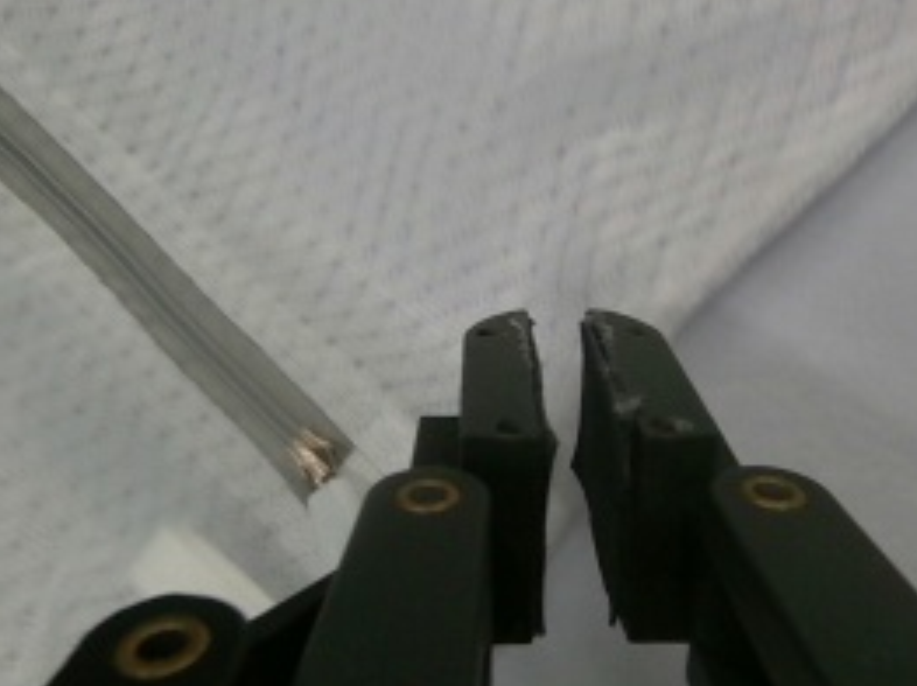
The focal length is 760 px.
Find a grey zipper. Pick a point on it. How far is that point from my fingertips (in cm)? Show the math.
Where the fingertips would meet: at (573, 397), depth ≈ 11.2 cm
Grey zipper: at (222, 362), depth ≈ 13.5 cm
Ahead = object depth - fingertip depth = 13.5 - 11.2 = 2.3 cm
Right of the fingertips ≈ -6.1 cm
Down from the fingertips ≈ -0.5 cm
Total distance = √(ahead² + right² + down²) = √(2.3² + (-6.1)² + (-0.5)²) = 6.5 cm
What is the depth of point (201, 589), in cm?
11.5
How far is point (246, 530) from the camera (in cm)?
11.8
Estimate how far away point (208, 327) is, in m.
0.14
